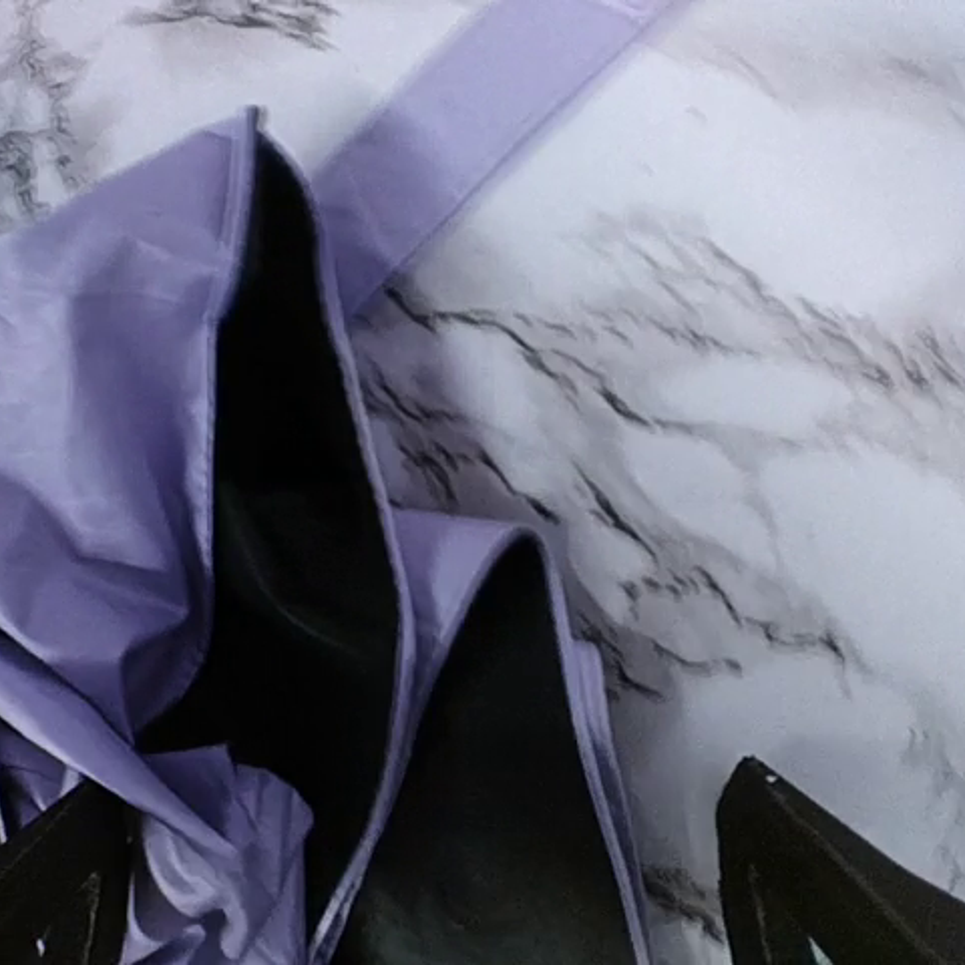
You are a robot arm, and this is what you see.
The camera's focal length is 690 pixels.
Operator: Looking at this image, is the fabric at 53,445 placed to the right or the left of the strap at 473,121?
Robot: Left.
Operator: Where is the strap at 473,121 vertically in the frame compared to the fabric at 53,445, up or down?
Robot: Up.
